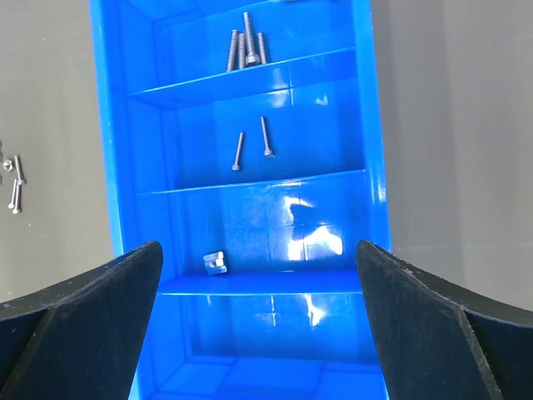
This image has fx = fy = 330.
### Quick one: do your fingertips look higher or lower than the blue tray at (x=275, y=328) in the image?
Higher

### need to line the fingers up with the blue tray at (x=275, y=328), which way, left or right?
Right

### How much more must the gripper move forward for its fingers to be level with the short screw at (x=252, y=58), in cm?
Approximately 20.0cm

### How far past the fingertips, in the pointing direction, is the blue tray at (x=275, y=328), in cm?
Approximately 2.4cm

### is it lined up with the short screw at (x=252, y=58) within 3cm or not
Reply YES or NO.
YES

